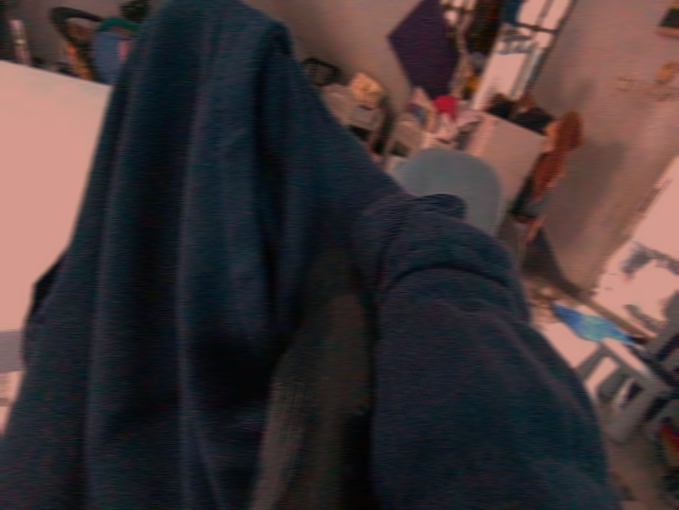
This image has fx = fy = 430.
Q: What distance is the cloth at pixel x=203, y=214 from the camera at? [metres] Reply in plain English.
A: About 0.083 m from the camera.
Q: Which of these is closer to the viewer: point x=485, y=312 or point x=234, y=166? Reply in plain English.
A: It looks like point x=485, y=312 is nearer.
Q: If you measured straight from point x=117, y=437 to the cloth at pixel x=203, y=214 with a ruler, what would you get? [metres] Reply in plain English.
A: Best guess: 0.049 m.
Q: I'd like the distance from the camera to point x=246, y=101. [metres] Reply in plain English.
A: I'd estimate 0.085 m.
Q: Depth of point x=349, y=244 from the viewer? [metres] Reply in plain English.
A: About 0.087 m.
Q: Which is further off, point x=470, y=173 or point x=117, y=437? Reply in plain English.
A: Point x=470, y=173 is the farther one.
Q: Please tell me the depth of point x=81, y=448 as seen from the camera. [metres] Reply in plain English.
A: It's about 0.092 m away.
